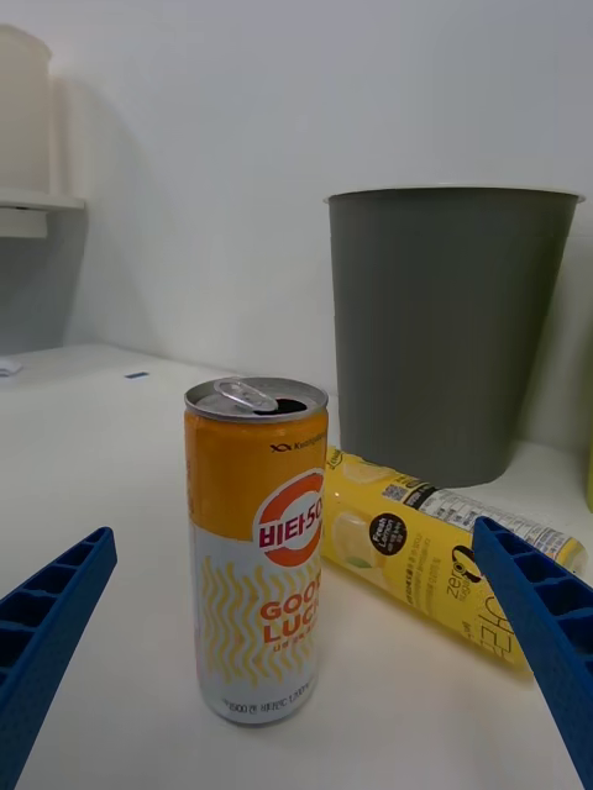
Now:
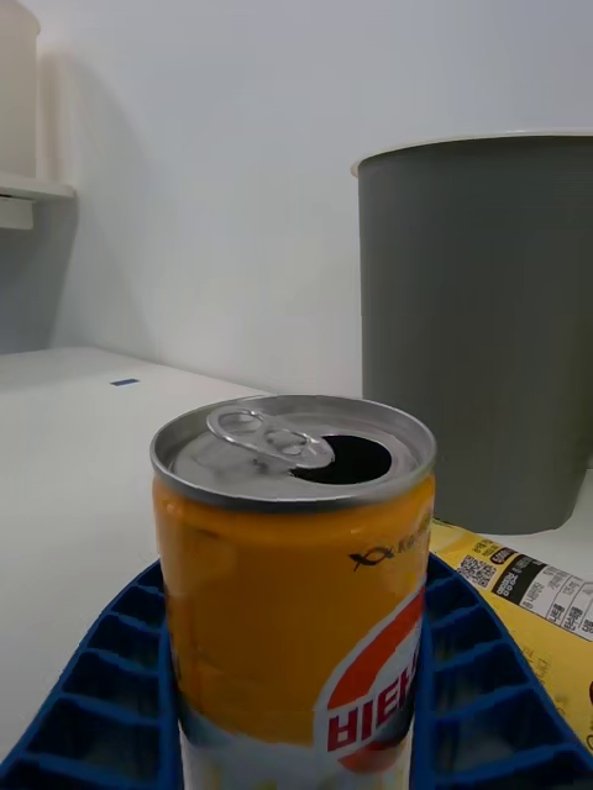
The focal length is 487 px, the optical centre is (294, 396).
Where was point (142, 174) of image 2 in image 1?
[147, 189]
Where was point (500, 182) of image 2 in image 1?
[426, 217]
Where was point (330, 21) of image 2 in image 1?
[308, 62]
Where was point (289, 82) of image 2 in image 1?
[275, 112]
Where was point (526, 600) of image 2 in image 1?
[423, 507]
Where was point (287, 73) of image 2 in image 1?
[272, 104]
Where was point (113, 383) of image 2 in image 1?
[126, 376]
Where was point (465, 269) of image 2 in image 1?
[405, 282]
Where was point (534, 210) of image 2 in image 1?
[451, 238]
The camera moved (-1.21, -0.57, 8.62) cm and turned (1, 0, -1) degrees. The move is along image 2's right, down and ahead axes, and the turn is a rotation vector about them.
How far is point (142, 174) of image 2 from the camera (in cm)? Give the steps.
In image 1: (147, 189)
Lens distortion: small
Corrected for the turn = (147, 189) rotated by (-1, 0, 1) degrees = (152, 196)
Parallax in y = 196 − 174 = 22 px
Pixels from centre = 196 − 396 = -200 px
Depth = (focal length × move down − pixels from centre × move ahead) / parallax = (487 × (-0.57) − (-200) × 8.62) / 22 = (-277.59 − (-1724)) / 22 = 1446.41 / 22 = 65.7 cm
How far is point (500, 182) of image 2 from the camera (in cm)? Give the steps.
In image 1: (426, 217)
Lens distortion: small
Corrected for the turn = (426, 217) rotated by (-1, 0, 1) degrees = (428, 229)
Parallax in x = 428 − 500 = -72 px
Pixels from centre = 428 − 294 = 134 px
Depth = (focal length × move right − pixels from centre × move ahead) / parallax = (487 × (-1.21) − 134 × 8.62) / (-72) = (-589.27 − 1155.08) / (-72) = -1744.35 / (-72) = 24.2 cm
